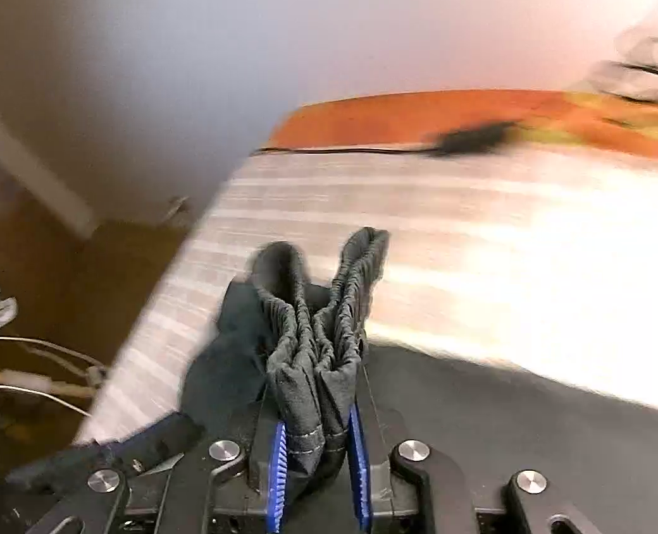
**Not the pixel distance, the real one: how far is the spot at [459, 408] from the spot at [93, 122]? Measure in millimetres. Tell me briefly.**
Roughly 893 millimetres.

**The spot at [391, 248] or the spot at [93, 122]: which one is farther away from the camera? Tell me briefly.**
The spot at [93, 122] is further away.

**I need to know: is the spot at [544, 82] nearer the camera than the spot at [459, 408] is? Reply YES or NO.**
NO

